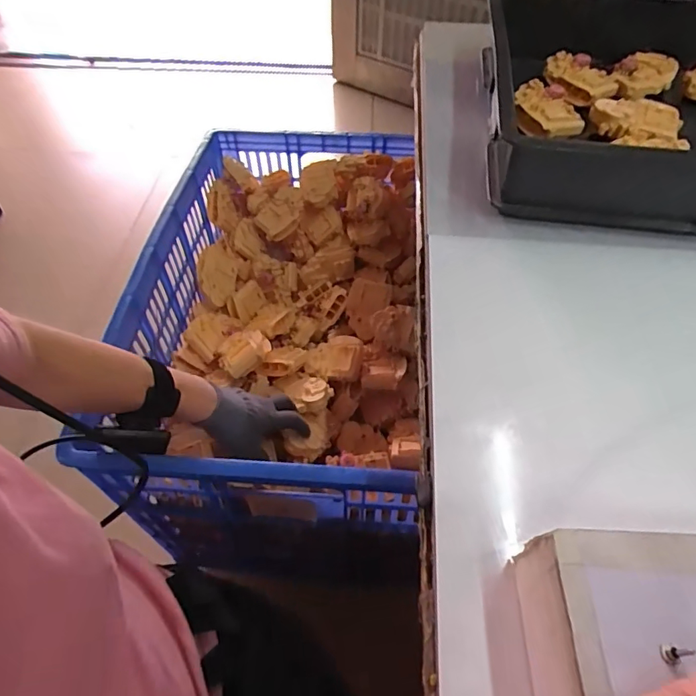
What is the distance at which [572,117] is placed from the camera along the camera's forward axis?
0.581 m

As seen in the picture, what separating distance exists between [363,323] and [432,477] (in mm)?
434

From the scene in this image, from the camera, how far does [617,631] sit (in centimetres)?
23.8

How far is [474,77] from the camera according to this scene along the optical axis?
2.318 ft

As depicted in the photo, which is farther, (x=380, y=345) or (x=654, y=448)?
(x=380, y=345)

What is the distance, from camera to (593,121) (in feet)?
1.941

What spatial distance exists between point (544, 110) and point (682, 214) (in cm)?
20.0

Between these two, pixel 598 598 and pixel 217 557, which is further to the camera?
pixel 217 557

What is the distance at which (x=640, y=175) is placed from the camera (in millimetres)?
462

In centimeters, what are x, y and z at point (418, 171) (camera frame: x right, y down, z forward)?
(8.5, -21.1, 59.5)

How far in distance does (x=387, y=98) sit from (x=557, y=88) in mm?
1637

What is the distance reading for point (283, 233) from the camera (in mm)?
869

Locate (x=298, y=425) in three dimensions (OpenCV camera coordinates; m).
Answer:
(-0.063, 0.098, 0.629)

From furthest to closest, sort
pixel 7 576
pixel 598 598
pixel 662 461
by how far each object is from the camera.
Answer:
pixel 662 461 > pixel 598 598 > pixel 7 576

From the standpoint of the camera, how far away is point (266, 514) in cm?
59.7

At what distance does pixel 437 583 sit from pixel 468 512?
53 millimetres

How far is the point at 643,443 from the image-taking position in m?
0.373

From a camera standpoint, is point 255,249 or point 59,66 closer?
point 255,249

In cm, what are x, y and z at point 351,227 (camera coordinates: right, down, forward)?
(0.7, -21.2, 87.6)

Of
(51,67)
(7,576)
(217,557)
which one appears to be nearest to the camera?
(7,576)

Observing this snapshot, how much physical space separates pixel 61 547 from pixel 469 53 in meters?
0.791

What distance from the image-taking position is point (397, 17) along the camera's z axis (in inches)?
69.35

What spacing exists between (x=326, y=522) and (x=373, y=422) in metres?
0.173
